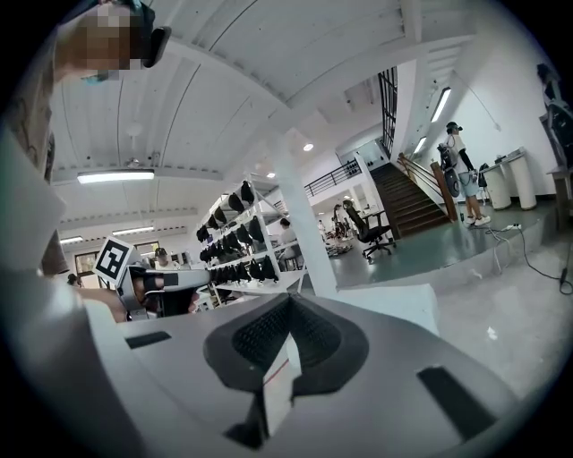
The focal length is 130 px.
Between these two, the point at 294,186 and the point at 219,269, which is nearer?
the point at 294,186

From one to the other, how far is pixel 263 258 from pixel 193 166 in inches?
89.98

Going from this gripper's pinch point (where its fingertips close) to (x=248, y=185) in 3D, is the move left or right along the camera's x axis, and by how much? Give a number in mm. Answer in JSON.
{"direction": "left", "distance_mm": 436}

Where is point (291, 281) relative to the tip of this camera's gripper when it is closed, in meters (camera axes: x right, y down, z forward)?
(0.031, 0.581, 1.443)

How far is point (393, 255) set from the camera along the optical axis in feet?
6.188

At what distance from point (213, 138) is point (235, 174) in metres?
0.905

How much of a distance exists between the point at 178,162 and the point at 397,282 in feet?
11.951

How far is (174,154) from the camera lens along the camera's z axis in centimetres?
167.9

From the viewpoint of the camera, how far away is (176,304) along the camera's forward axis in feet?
0.532

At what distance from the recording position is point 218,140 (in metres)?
1.859

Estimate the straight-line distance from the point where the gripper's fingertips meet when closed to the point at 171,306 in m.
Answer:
0.199

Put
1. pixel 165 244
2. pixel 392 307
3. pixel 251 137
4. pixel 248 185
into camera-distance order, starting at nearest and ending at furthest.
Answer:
1. pixel 392 307
2. pixel 248 185
3. pixel 251 137
4. pixel 165 244

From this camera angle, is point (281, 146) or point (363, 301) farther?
point (281, 146)

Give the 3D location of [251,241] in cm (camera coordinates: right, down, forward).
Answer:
(-43.5, 16.0, 151.1)

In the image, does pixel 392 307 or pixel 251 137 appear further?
pixel 251 137

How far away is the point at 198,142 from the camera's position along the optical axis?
67.55 inches

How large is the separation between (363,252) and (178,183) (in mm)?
4209

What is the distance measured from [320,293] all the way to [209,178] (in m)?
2.929

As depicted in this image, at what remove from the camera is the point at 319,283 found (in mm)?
1608

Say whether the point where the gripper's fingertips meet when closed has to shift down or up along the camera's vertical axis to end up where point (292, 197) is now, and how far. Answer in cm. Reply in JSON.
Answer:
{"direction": "up", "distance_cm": 44.1}

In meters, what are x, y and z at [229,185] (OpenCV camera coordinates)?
(-1.394, -0.990, 2.953)

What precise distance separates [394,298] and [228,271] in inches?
75.01

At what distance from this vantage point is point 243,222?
59.86 inches

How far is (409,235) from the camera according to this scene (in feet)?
7.786

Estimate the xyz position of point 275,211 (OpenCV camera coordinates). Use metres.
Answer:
(-0.170, -0.199, 1.634)

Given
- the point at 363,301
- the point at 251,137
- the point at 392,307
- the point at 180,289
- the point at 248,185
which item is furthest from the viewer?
the point at 251,137

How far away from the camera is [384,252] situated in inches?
85.34
